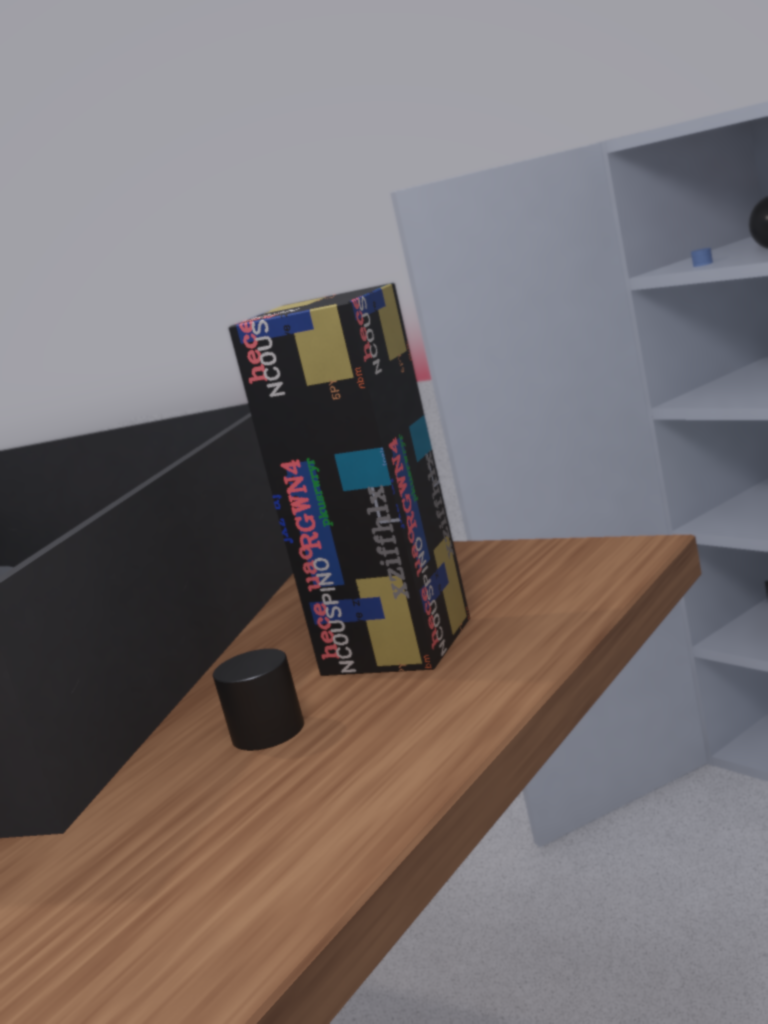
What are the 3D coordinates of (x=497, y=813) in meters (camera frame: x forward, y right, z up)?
(0.511, 0.050, -0.134)

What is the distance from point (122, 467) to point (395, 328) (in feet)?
1.223

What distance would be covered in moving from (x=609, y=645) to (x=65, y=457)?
1.642 feet

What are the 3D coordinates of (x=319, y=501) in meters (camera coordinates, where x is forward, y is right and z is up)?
(0.605, -0.034, 0.006)

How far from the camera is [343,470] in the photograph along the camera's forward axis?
0.594 m

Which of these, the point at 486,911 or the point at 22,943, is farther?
the point at 486,911

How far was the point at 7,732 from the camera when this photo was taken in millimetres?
522

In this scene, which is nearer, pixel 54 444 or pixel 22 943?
pixel 22 943

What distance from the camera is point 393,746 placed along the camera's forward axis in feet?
1.772

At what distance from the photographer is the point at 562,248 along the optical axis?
1468mm

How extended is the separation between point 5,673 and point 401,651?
207 mm

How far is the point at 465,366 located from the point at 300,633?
30.61 inches

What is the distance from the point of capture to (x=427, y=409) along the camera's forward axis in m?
4.949

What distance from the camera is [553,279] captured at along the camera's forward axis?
4.820 feet

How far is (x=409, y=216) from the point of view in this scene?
1373 mm

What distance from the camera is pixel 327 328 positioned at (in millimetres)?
571

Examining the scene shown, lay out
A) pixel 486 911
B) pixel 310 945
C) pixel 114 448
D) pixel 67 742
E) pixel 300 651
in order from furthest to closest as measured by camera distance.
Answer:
pixel 486 911 → pixel 114 448 → pixel 300 651 → pixel 67 742 → pixel 310 945
